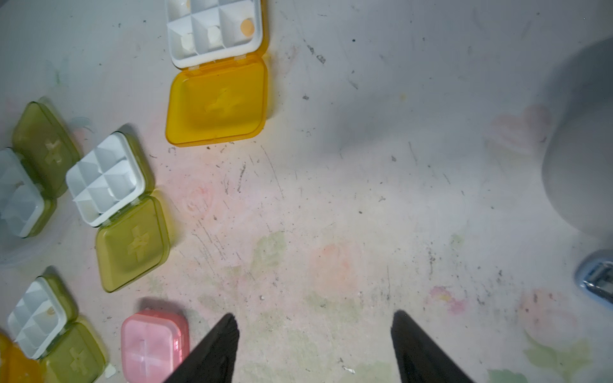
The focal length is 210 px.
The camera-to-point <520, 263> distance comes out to 162 mm.
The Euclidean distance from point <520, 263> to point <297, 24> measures 256 mm.
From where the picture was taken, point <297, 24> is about 191 mm away.
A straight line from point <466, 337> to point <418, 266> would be 63 mm long.
